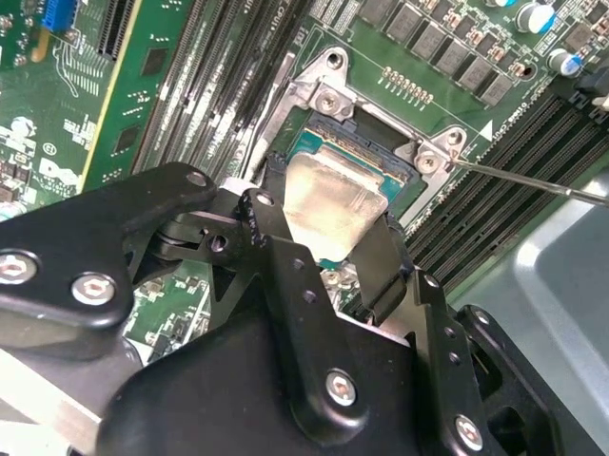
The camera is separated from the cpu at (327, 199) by 146 mm.
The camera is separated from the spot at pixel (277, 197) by 124 mm.
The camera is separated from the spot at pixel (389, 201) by 158 mm.
